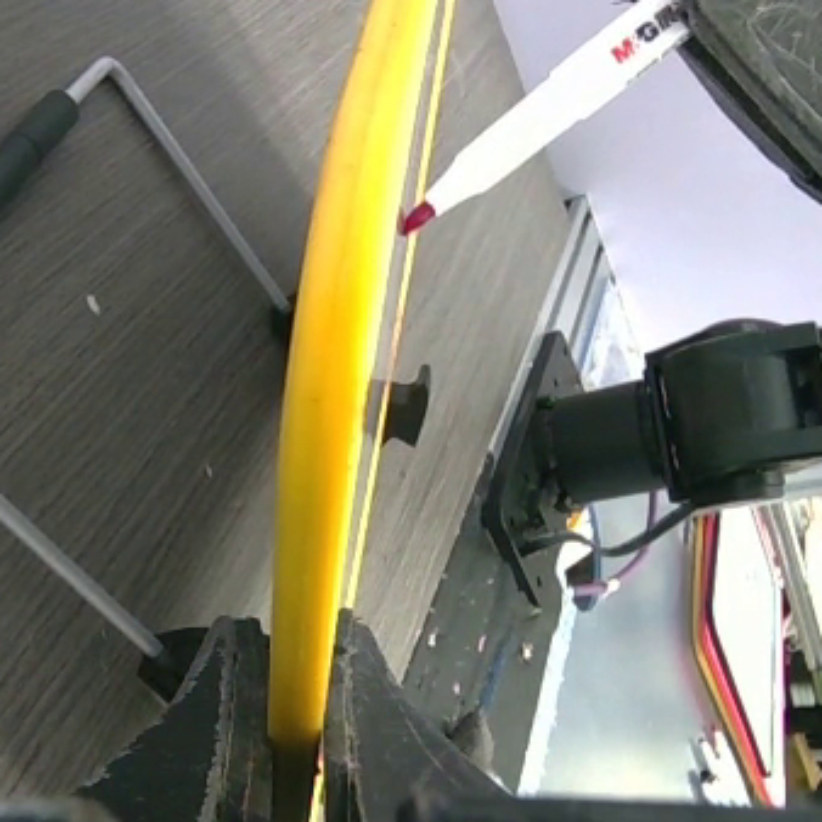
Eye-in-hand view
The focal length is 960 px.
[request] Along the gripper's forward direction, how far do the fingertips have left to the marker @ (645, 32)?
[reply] I'd say 3.4 in.
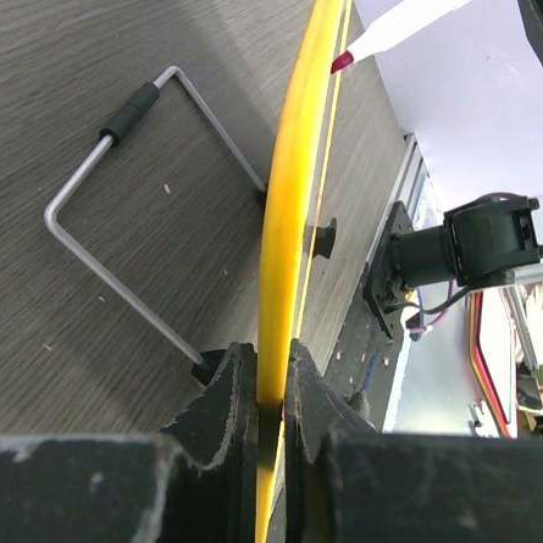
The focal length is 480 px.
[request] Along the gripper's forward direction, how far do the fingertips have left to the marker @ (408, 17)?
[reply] I'd say 2.2 in.
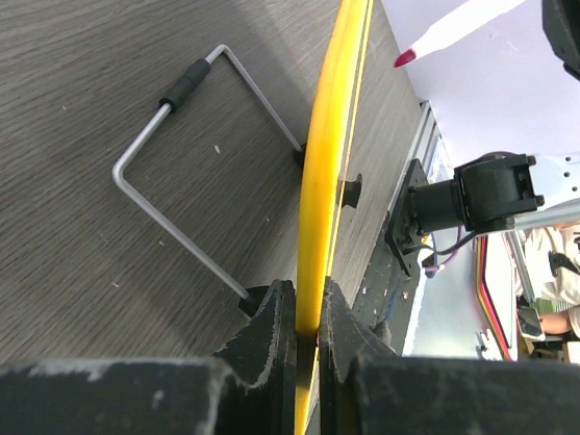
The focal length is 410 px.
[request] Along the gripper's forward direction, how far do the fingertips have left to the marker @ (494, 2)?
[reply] I'd say 2.1 in.
